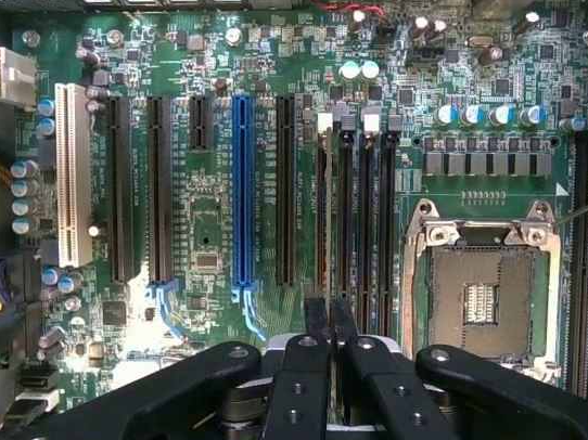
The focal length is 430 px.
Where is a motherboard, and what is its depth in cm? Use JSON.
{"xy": [242, 164], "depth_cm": 20.2}
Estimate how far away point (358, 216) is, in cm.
20.6
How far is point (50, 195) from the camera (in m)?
0.210
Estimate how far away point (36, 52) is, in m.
0.207
